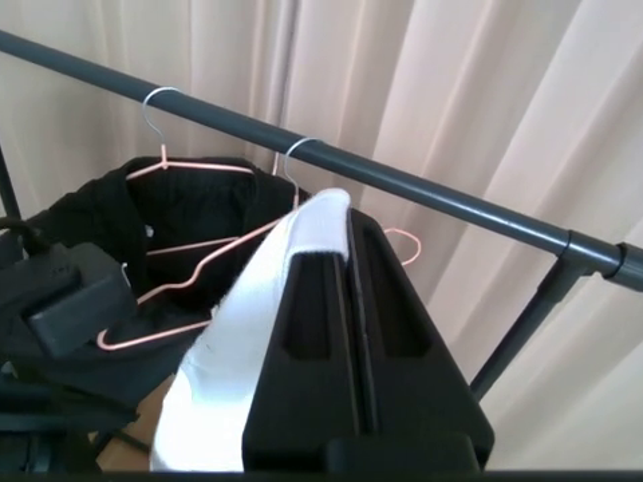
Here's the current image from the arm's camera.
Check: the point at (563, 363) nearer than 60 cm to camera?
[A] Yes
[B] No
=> B
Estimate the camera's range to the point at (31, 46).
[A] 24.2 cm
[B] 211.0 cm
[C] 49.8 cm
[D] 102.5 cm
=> C
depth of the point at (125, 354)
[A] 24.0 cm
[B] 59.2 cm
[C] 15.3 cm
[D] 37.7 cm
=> B
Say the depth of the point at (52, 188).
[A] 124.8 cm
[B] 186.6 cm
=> A
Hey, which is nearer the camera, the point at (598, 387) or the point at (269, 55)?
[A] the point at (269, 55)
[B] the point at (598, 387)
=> A
